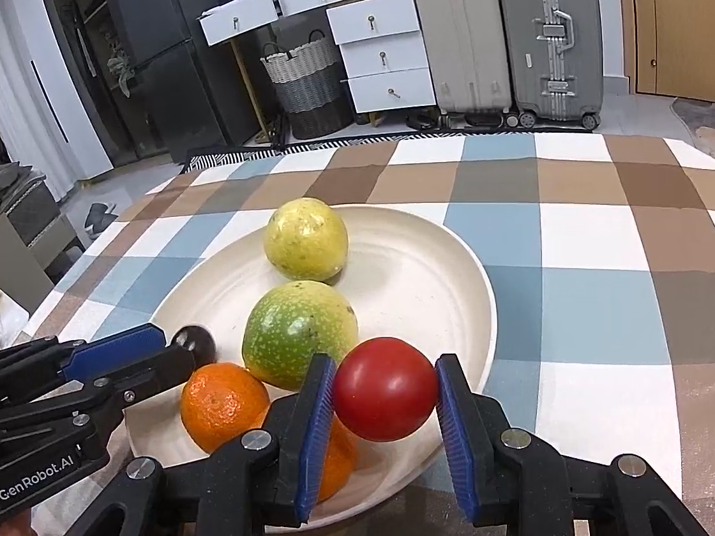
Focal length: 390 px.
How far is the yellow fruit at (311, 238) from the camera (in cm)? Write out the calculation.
True size ~ 5.2 cm
Edge pixels: (264, 235), (348, 242)
Apparent size = sqrt((348 - 264)**2 + (242 - 235)**2) = 84 px
Depth = focal length * true size / apparent size = 390 * 5.2 / 84 = 24.1 cm
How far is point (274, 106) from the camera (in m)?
2.183
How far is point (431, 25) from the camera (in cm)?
138.4
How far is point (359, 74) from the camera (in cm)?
165.2
